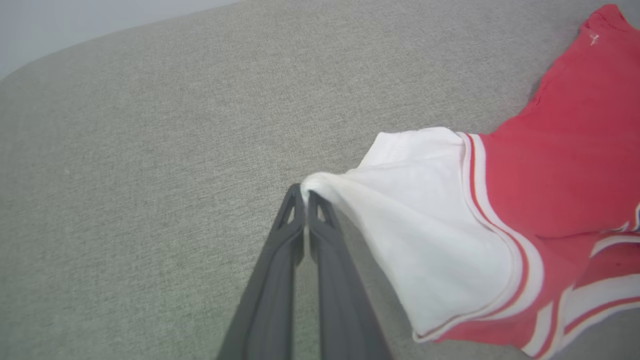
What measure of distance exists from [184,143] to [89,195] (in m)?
0.079

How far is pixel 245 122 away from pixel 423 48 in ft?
0.620

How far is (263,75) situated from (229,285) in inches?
7.20

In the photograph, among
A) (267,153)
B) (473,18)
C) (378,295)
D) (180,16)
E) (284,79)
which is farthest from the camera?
(180,16)

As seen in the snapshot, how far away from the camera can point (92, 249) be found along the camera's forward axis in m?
0.158

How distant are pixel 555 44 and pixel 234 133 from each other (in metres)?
0.336

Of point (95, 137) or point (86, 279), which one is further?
point (95, 137)

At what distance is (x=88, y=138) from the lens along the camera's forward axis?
8.19 inches

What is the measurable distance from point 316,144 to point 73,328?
194 millimetres

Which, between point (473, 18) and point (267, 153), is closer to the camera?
point (267, 153)

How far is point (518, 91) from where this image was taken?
0.691 feet

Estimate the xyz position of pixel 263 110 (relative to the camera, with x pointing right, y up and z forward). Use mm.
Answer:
(-49, 54, 210)

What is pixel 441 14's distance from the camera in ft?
0.905

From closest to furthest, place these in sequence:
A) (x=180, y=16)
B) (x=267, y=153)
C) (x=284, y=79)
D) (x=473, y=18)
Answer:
(x=267, y=153) < (x=284, y=79) < (x=473, y=18) < (x=180, y=16)

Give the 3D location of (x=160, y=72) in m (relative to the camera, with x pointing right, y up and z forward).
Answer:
(-0.166, 0.105, 0.249)

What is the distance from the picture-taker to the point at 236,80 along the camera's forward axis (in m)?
0.232

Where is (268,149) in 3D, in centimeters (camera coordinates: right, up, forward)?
(-4.0, 1.8, 19.0)

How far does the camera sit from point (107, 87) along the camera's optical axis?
0.802 ft

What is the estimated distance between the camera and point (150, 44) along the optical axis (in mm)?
289

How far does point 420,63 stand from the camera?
0.231 metres

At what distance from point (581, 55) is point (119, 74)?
0.473 metres

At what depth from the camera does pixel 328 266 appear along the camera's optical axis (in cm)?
6.9

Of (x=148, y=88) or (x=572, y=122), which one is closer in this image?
(x=572, y=122)
